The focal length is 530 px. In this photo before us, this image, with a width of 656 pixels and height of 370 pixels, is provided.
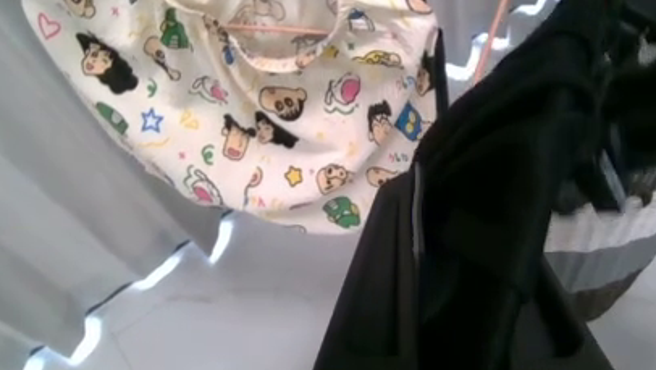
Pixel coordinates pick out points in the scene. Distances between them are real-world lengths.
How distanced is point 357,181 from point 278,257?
2.711 ft

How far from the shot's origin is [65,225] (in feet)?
4.272

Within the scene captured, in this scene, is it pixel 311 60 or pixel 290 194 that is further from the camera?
pixel 290 194

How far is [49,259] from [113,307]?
22.5cm

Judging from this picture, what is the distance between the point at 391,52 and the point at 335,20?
6.2 centimetres

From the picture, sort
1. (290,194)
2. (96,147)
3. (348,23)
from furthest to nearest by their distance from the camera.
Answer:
1. (96,147)
2. (290,194)
3. (348,23)

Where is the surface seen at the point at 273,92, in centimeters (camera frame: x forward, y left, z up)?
(58.0, 5.6, 9.8)

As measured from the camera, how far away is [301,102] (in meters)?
0.596

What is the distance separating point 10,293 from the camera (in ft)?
4.284

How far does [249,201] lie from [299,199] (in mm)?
64

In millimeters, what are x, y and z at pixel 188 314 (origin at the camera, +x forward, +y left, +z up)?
(1403, 358, -339)

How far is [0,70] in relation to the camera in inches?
41.09

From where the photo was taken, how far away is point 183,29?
0.530 metres

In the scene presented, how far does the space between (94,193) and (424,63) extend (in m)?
1.017

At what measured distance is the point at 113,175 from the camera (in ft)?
4.275

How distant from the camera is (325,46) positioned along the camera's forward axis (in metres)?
0.504

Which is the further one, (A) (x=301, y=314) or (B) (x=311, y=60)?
(A) (x=301, y=314)

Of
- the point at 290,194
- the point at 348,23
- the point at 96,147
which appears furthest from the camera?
the point at 96,147

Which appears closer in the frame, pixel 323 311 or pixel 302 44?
pixel 302 44

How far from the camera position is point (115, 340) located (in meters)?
1.405

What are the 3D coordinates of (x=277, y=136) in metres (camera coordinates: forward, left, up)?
(0.639, 0.058, 0.057)

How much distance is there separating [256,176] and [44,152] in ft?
2.375

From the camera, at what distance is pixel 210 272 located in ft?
4.812
